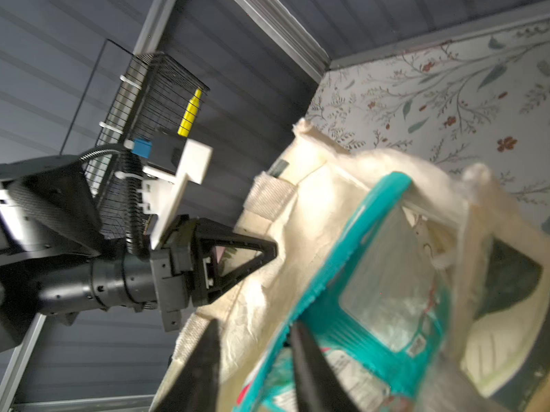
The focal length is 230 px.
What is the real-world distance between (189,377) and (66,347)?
69.5 cm

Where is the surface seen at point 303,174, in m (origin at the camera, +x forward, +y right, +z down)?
(0.198, 0.023, -0.026)

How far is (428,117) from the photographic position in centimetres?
35.7

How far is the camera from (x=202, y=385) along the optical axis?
64 mm

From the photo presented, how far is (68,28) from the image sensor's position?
36.2 centimetres

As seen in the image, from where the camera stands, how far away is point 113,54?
0.401 m

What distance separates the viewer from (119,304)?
0.611 ft

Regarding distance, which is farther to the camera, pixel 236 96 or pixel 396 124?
pixel 236 96

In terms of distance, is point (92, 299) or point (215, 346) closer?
point (215, 346)

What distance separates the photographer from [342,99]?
50.9 cm

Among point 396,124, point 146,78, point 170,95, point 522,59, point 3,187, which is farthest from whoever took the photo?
point 170,95

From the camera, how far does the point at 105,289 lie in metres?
0.178

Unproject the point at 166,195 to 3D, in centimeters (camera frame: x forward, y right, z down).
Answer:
(19.5, -9.5, -0.9)

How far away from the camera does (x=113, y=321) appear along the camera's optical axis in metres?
0.549

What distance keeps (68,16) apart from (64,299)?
1.491 ft

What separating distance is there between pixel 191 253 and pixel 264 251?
7.2 centimetres

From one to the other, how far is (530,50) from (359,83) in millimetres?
241

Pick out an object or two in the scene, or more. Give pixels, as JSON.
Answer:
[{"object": "teal packet", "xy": [378, 313]}]
